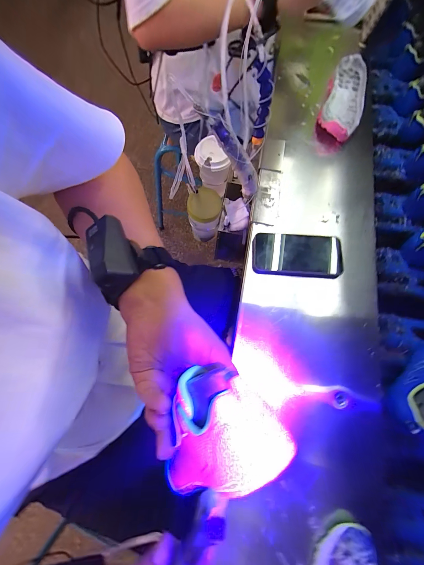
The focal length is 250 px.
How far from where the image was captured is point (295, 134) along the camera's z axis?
592 millimetres

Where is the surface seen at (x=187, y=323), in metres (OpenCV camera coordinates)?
(-0.023, 0.038, 0.230)

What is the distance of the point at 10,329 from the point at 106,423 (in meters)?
0.26

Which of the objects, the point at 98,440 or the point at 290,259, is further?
the point at 290,259

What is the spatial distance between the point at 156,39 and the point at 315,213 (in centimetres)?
44.3

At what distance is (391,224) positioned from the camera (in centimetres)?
55.2

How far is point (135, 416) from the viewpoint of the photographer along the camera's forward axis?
0.42 m

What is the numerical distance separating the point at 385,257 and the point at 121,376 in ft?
1.83

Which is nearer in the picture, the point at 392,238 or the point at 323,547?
the point at 323,547

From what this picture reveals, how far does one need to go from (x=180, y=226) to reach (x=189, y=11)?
960 mm

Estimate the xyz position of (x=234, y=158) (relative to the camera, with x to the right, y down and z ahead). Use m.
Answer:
(0.039, -0.217, 0.428)

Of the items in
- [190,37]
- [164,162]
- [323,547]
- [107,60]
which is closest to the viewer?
[323,547]

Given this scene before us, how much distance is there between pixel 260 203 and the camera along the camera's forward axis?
19.61 inches

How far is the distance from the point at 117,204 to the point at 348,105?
0.65 m

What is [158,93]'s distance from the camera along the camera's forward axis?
2.289ft

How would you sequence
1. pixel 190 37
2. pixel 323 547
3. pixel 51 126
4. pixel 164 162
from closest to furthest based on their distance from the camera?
pixel 51 126
pixel 323 547
pixel 190 37
pixel 164 162

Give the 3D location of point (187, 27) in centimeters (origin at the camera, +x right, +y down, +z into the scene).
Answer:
(-4.2, -43.8, 42.2)

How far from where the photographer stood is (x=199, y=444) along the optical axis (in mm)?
174

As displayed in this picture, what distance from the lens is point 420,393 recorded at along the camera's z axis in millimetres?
384

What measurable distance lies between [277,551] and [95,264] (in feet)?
1.45

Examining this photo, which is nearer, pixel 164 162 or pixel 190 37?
pixel 190 37

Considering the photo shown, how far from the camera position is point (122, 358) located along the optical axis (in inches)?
14.20

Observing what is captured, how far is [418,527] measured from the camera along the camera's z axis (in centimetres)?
38.1
